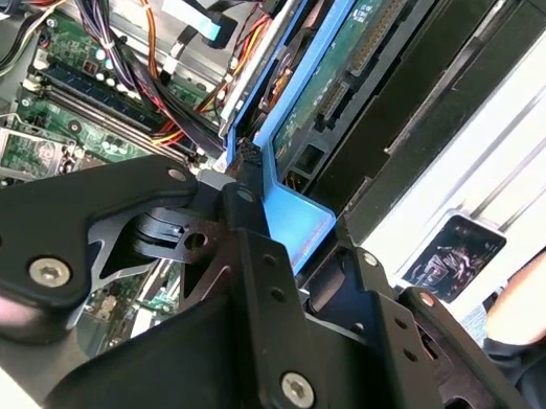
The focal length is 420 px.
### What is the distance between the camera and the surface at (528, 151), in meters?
0.412 m

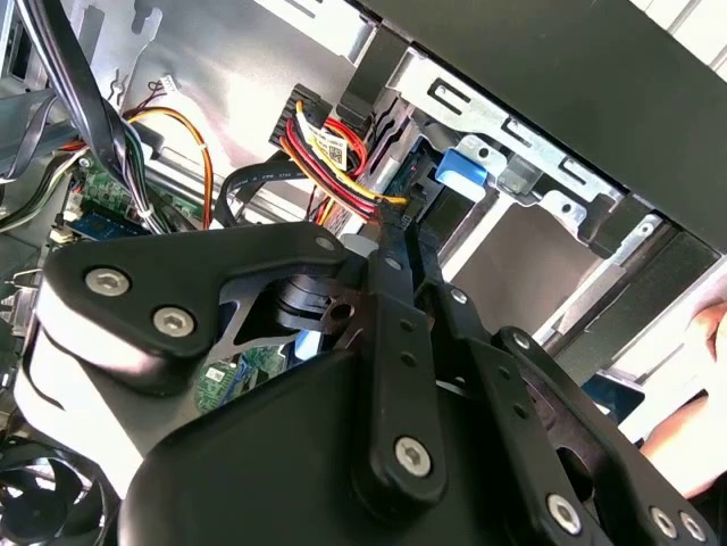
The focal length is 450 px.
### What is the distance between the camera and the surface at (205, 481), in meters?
0.056 m

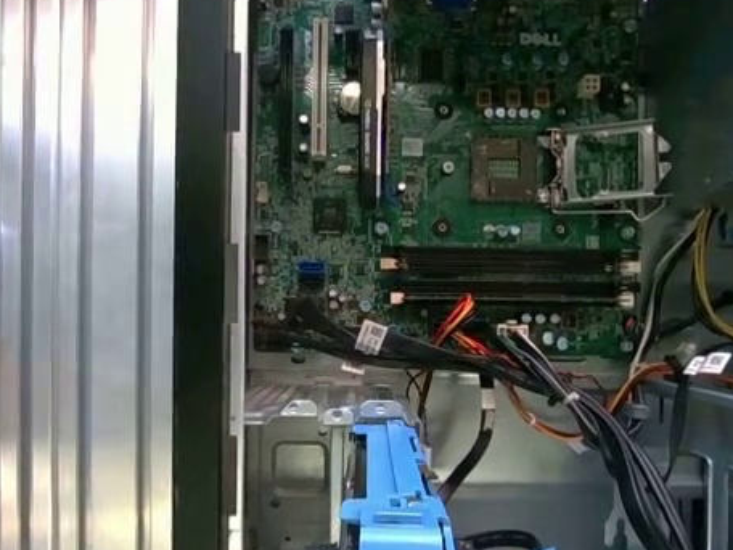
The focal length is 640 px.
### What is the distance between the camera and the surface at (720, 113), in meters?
0.336 m

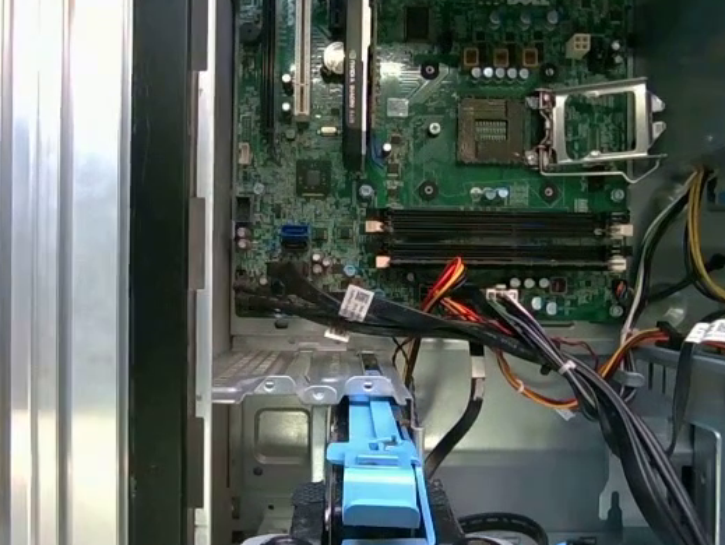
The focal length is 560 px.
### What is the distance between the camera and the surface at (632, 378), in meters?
0.318 m

